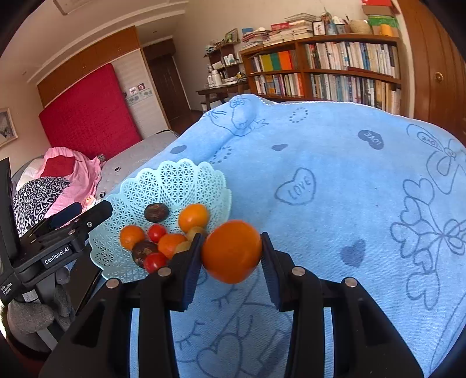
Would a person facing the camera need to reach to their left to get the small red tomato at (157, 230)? no
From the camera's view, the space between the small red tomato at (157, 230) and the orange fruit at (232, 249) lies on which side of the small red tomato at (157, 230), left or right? right
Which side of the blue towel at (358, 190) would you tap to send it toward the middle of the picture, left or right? right
